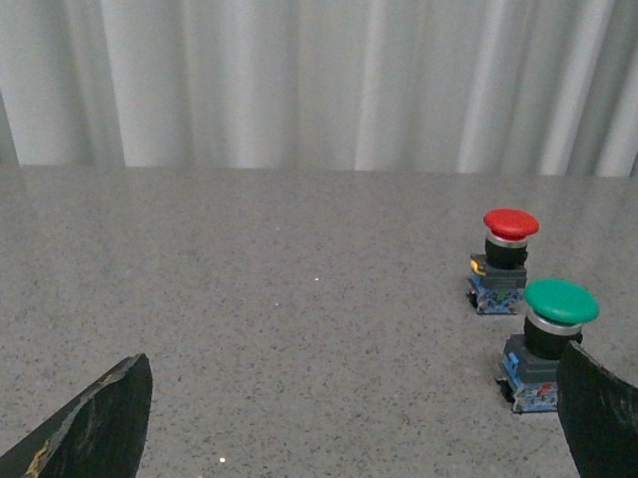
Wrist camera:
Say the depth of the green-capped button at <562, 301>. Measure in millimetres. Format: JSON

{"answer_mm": 265}

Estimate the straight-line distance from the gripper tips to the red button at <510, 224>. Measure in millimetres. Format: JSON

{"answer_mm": 288}

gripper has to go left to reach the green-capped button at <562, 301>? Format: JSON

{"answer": false}

